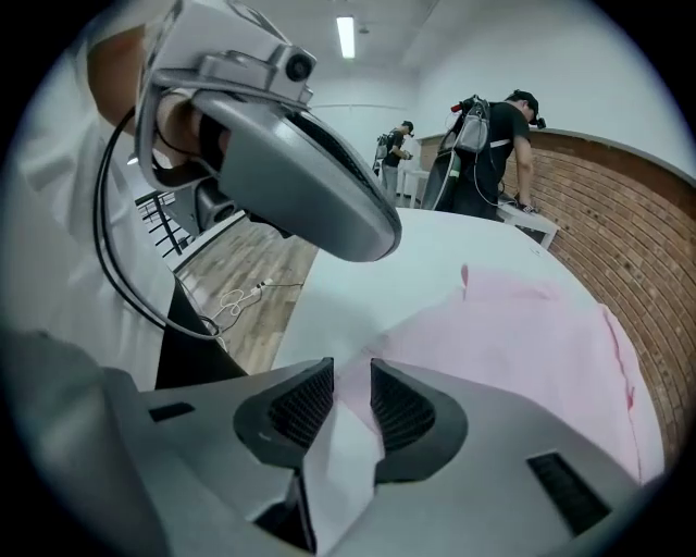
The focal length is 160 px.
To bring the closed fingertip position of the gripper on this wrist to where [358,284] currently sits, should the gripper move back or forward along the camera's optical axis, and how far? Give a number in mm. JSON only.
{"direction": "forward", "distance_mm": 80}

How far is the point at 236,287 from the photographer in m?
1.398

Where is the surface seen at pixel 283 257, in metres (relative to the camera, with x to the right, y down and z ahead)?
(-0.770, -0.272, 1.749)

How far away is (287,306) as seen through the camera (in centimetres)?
122.9

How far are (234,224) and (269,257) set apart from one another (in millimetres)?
1873

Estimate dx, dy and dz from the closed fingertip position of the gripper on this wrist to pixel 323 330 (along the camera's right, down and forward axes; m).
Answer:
(-0.018, -0.010, 0.033)

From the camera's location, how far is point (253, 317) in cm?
114.9

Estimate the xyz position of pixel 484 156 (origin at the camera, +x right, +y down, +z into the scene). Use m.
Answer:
(0.751, -0.711, 0.638)

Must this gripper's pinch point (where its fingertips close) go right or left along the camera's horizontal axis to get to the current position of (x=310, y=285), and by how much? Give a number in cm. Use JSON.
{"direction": "left", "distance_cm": 4.0}

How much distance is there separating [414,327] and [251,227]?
10.140 ft

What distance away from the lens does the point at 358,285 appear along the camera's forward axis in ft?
0.608

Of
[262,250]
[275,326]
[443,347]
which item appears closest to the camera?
[443,347]

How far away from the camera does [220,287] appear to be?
4.620 ft

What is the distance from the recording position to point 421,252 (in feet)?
0.794

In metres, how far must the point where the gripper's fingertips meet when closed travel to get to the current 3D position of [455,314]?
0.124

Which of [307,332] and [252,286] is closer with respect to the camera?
[307,332]

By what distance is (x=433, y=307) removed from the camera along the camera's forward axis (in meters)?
0.160

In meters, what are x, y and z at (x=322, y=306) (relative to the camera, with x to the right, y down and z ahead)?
(-0.029, 0.025, 0.161)

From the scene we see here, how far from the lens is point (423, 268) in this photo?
0.212 metres

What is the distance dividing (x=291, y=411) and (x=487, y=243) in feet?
1.334

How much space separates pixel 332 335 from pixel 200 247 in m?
3.090

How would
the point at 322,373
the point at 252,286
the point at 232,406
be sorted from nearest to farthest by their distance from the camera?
1. the point at 232,406
2. the point at 322,373
3. the point at 252,286

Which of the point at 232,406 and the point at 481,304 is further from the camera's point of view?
the point at 481,304

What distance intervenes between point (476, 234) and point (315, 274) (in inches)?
14.18

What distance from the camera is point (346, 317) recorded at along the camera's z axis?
0.152 m

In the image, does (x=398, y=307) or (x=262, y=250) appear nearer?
(x=398, y=307)

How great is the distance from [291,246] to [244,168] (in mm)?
2021
